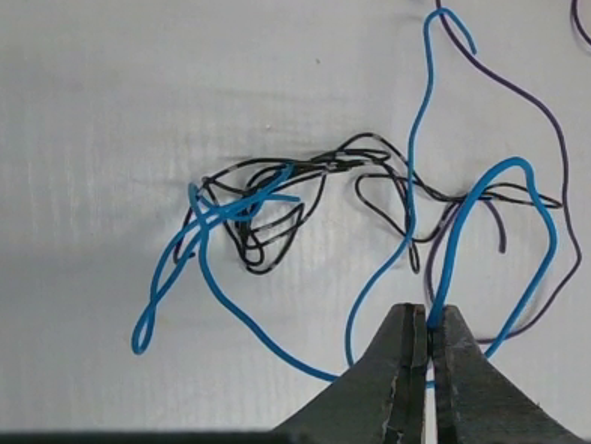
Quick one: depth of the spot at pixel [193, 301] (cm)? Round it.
23 centimeters.
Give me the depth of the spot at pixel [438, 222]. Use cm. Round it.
26 centimeters.
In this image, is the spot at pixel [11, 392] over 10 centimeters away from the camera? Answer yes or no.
Yes.
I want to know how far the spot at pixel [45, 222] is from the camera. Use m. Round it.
0.22 meters.
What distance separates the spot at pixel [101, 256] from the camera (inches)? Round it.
9 inches.
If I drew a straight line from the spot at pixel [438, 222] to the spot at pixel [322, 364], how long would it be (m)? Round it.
0.07 meters.
